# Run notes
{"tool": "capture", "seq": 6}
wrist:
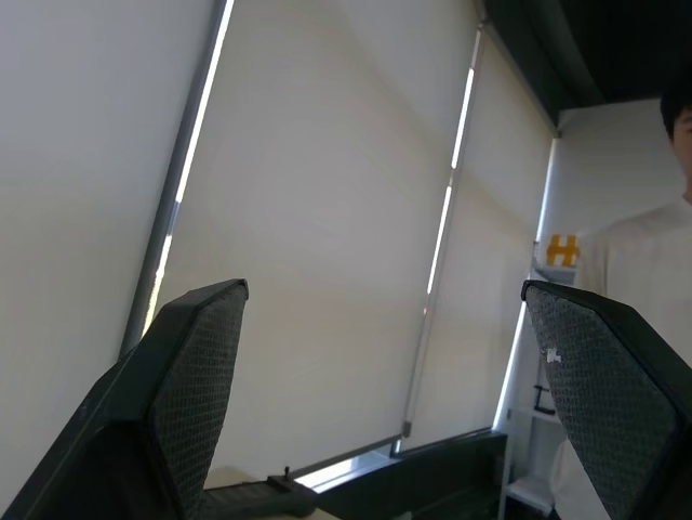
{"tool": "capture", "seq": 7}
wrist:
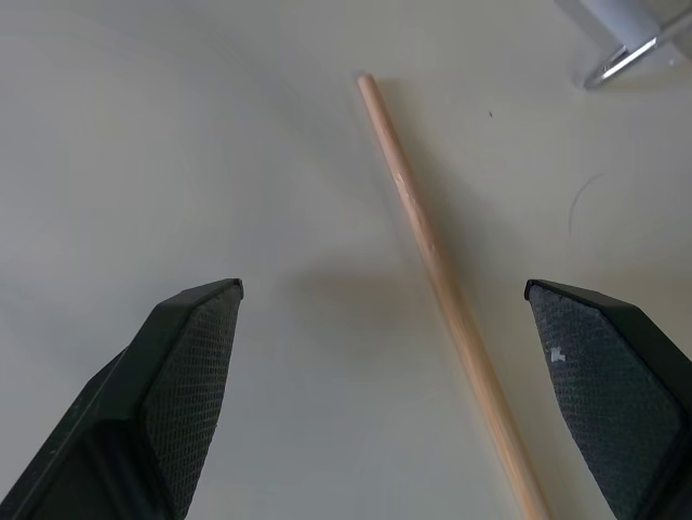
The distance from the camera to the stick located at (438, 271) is 129 mm.
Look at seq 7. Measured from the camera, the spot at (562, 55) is 138 mm away.
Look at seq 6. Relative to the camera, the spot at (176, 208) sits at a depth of 859 mm.
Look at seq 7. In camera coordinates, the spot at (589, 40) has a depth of 139 mm.
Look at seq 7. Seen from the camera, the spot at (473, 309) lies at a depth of 129 mm.
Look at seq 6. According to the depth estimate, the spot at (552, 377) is 92 mm from the camera.
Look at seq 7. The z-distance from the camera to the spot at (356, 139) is 130 mm.
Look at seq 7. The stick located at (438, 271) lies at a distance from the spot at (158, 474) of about 92 mm.
